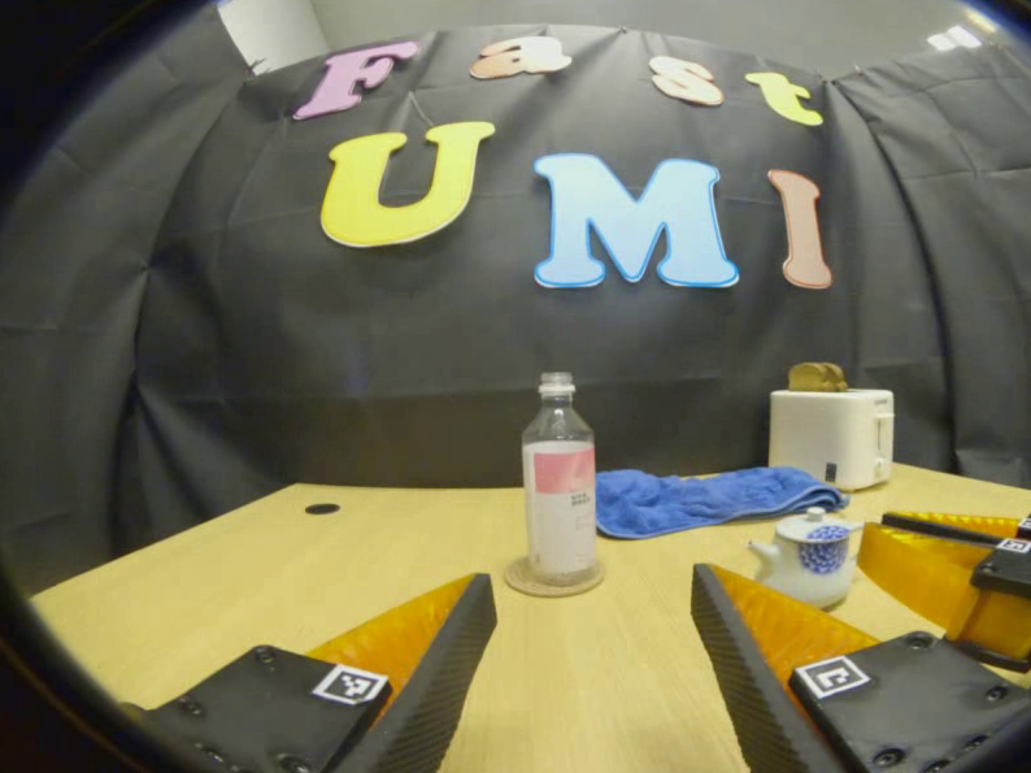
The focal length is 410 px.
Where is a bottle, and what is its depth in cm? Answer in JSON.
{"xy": [560, 477], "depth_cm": 34.2}
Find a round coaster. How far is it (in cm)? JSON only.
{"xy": [520, 578], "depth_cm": 37.4}
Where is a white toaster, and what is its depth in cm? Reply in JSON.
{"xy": [831, 425], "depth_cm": 56.1}
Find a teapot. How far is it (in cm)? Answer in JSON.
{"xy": [809, 552], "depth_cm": 25.2}
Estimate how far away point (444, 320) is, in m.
0.700
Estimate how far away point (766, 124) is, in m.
0.730
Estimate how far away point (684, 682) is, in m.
0.203
